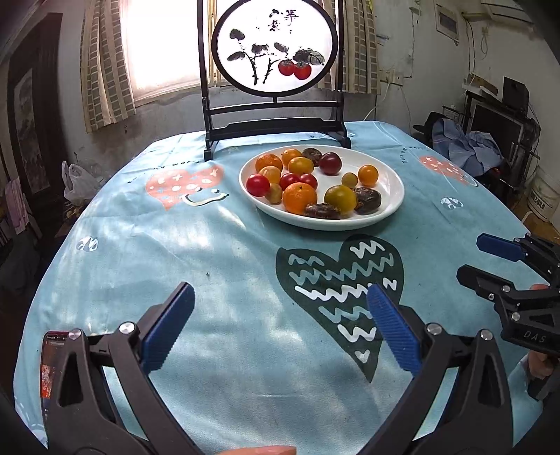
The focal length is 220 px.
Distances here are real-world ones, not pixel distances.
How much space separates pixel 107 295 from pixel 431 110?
1751mm

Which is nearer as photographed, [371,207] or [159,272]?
[159,272]

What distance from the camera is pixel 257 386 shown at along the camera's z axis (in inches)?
5.03

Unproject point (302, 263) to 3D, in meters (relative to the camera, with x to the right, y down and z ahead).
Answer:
(0.023, 0.042, 0.218)

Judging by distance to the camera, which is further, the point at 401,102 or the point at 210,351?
the point at 401,102

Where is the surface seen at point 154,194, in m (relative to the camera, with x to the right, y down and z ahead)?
(-0.220, -0.048, 0.330)

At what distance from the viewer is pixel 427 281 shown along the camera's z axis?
193 mm

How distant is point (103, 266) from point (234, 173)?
0.271 metres

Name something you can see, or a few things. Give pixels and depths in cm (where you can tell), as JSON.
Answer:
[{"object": "black-framed round painted screen", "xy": [276, 45], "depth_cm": 38.4}, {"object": "white oval ceramic plate", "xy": [393, 196]}]

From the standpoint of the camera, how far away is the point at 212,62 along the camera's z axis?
2.695 feet

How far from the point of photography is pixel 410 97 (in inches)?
40.64

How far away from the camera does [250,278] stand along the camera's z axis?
8.37 inches

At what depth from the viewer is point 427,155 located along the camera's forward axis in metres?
0.444

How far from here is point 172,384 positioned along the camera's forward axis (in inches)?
4.76

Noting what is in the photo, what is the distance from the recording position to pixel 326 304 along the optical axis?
0.610 ft

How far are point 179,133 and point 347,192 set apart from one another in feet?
3.595

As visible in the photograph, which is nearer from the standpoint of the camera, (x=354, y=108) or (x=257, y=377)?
(x=257, y=377)

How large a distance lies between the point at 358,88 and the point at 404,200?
86.0cm
